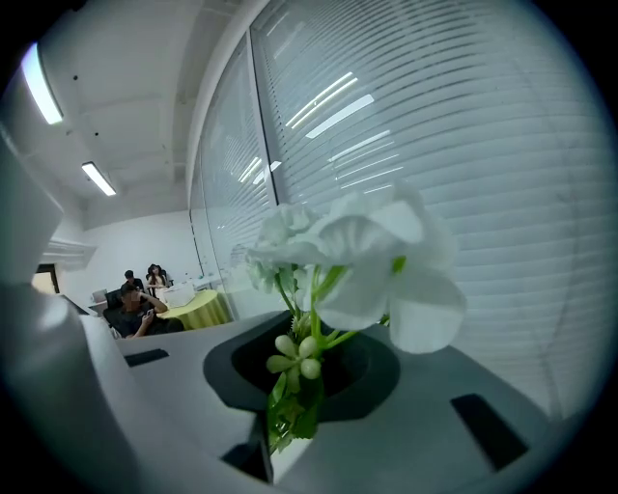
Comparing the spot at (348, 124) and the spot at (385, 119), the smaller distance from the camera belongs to the spot at (385, 119).
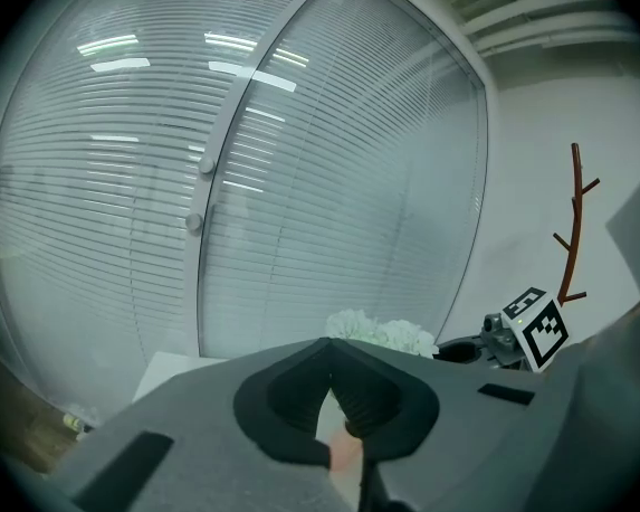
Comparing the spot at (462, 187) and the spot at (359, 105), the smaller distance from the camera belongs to the spot at (359, 105).
